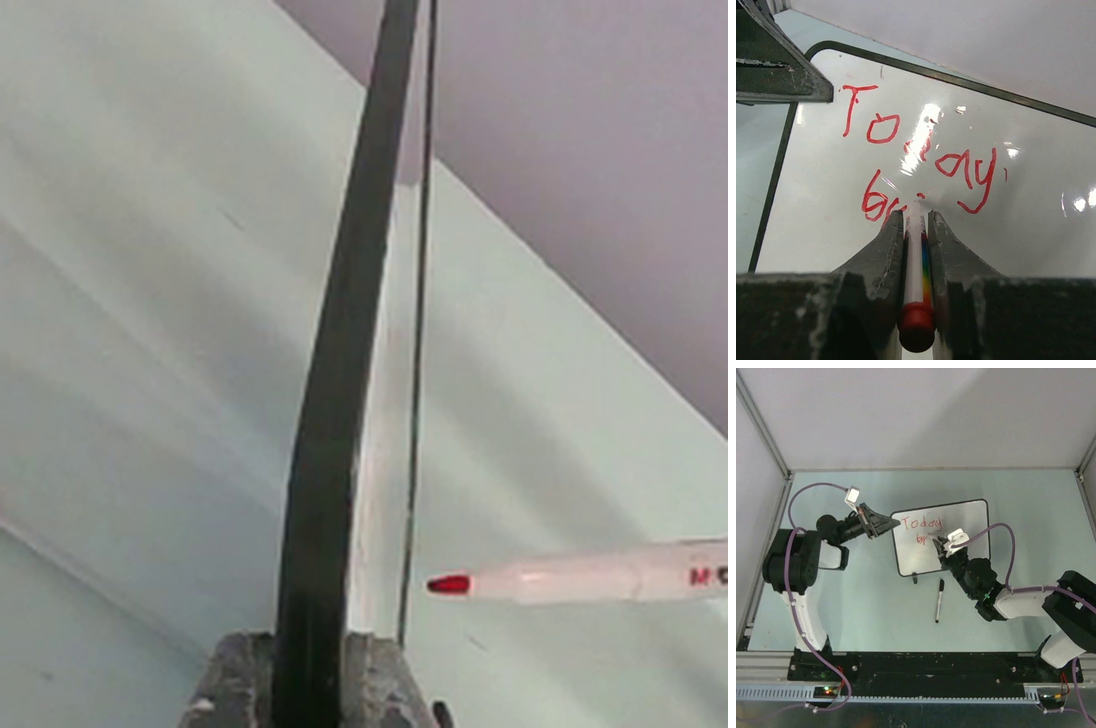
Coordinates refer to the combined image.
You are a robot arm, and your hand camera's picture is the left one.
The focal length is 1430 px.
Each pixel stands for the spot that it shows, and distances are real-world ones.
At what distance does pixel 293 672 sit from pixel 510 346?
1.902ft

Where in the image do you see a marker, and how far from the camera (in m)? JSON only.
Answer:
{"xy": [594, 577], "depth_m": 0.253}

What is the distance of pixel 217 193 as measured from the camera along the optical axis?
58.2cm

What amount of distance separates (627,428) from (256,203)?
0.244 m

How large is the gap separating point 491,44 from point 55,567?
52.2cm

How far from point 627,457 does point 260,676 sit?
1.961 feet

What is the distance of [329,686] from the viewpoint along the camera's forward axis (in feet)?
0.395

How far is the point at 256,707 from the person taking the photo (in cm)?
11.5

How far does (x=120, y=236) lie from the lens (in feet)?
1.650

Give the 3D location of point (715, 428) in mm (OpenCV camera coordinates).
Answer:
(213, 40, 867)

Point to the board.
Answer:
(365, 256)

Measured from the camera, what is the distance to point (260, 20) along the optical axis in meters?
0.757

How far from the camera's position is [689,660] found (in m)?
0.595

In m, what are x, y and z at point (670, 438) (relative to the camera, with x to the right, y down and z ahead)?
(0.164, 0.041, 0.770)

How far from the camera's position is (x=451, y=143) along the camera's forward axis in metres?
0.833

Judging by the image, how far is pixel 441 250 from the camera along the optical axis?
2.364 ft
